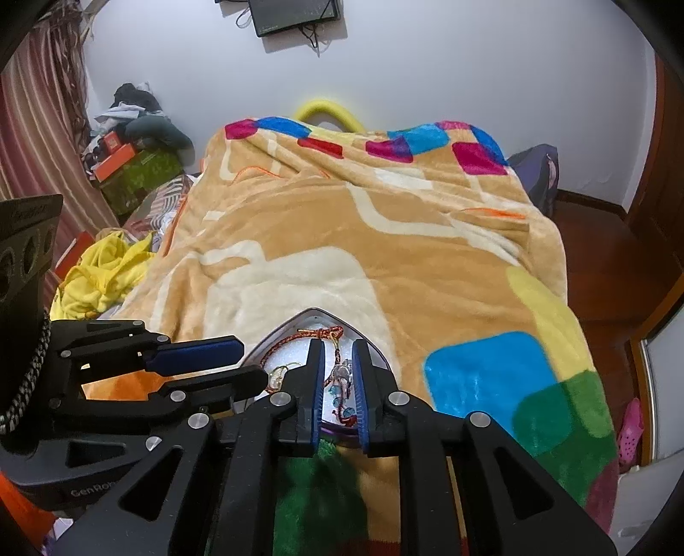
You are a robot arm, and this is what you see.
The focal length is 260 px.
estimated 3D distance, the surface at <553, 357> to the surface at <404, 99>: 127.5 centimetres
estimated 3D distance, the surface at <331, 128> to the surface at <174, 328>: 127.8 centimetres
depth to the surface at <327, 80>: 100.1 centimetres
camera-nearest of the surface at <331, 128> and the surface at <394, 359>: the surface at <394, 359>
